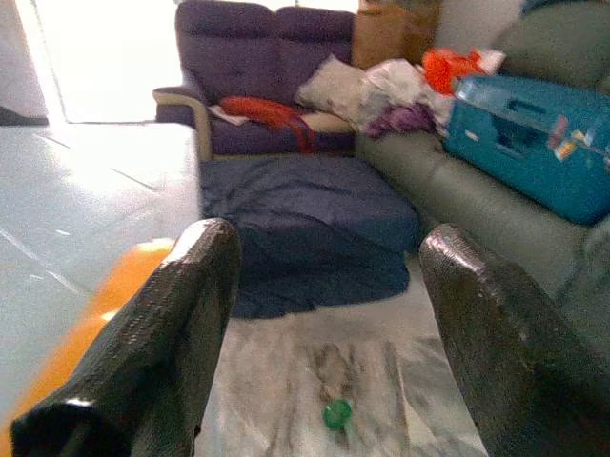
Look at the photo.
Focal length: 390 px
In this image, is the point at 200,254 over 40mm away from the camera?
Yes.
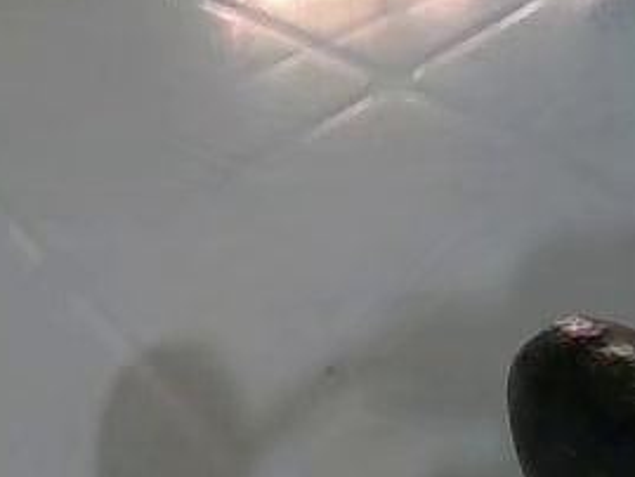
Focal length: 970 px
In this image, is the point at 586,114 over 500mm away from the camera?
No.
